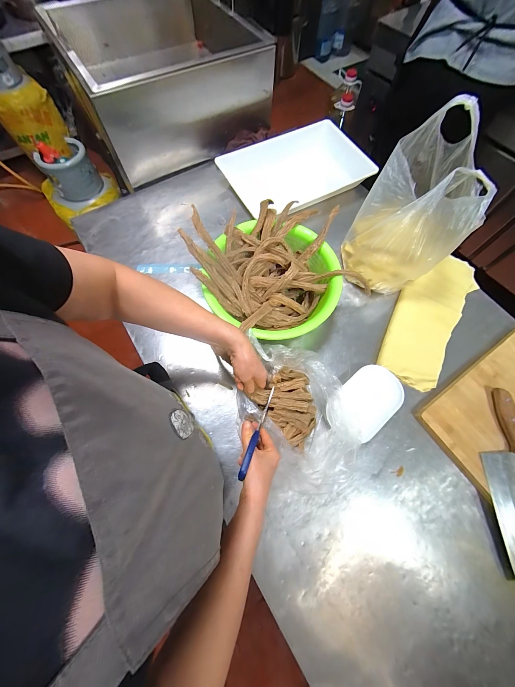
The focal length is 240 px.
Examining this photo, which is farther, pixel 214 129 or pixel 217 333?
pixel 214 129

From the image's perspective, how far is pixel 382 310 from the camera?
23.58 inches

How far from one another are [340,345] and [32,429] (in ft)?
1.76

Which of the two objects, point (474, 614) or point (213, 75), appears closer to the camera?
point (474, 614)

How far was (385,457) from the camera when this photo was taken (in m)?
0.48

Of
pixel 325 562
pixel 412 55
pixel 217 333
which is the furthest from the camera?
pixel 412 55

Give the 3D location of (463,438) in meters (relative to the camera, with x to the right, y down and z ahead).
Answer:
(0.402, 0.184, 0.474)

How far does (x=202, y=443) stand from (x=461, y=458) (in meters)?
0.50

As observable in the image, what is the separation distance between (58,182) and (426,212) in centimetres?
132.4

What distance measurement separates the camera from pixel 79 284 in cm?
25.7

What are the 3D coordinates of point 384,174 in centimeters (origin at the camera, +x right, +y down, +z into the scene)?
(27.3, -36.2, 52.2)

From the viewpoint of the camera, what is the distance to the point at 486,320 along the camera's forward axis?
23.73 inches

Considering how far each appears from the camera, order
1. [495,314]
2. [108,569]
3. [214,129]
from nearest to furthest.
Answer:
[108,569] < [495,314] < [214,129]

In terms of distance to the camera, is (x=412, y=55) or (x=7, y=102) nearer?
(x=412, y=55)

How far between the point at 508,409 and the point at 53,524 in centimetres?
69.1

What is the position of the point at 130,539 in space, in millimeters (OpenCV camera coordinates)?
(-81, 125, 156)

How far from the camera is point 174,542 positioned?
0.18 metres

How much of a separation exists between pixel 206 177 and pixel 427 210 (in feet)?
1.96

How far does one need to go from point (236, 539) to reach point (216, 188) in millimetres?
834

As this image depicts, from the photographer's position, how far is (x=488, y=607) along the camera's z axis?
40.9cm

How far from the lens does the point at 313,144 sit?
755mm

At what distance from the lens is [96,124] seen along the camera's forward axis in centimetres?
80.7

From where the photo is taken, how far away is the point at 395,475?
46.8 cm
